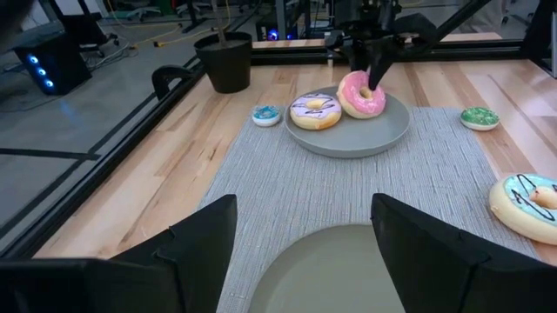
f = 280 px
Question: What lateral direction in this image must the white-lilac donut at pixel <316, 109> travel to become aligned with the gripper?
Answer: Left.

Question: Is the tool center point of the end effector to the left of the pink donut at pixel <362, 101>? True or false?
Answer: True.

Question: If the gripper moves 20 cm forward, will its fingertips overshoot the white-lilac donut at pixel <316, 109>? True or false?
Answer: False.

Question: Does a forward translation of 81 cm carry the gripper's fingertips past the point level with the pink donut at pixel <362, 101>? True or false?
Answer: True.

